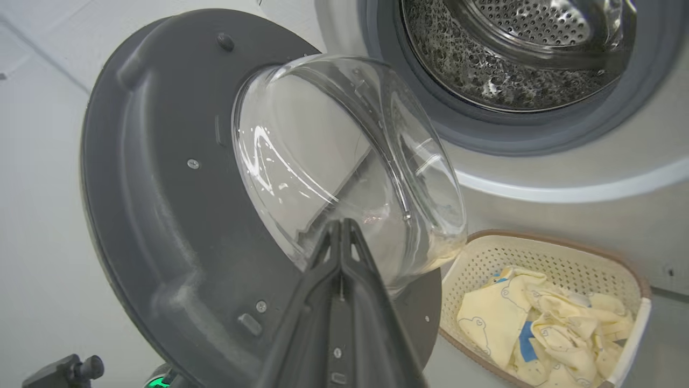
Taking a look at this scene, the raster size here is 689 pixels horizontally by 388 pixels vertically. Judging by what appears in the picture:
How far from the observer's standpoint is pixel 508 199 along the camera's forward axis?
460 millimetres

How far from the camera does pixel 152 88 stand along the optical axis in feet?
0.512

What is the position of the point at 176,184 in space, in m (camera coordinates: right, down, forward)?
(-0.092, -0.004, 0.146)

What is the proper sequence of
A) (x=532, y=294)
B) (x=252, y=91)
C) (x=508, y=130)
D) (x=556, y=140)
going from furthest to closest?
1. (x=532, y=294)
2. (x=508, y=130)
3. (x=556, y=140)
4. (x=252, y=91)

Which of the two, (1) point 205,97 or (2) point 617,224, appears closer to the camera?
(1) point 205,97

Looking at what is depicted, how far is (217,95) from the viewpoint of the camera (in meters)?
0.181

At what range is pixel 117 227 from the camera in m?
0.134

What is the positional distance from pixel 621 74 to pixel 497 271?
44.5 centimetres

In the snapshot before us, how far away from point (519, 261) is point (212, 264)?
581 mm

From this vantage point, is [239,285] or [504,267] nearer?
[239,285]

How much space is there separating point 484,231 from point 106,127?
1.953 feet

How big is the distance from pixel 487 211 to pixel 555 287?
6.91 inches

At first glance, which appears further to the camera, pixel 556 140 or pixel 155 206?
pixel 556 140

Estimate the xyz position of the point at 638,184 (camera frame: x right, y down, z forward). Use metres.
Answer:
(0.344, -0.008, 0.296)

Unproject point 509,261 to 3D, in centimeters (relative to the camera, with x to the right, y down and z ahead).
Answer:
(34.4, 14.5, 54.7)

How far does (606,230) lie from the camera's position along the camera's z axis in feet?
1.200

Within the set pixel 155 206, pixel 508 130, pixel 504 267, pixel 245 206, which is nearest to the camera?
pixel 155 206

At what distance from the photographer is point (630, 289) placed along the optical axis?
0.353 metres

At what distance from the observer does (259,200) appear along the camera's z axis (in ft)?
0.570

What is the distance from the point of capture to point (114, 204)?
13.6cm

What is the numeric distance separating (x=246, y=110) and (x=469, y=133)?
14.86 inches

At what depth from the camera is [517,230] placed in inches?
20.11

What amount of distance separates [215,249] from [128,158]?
0.068 metres
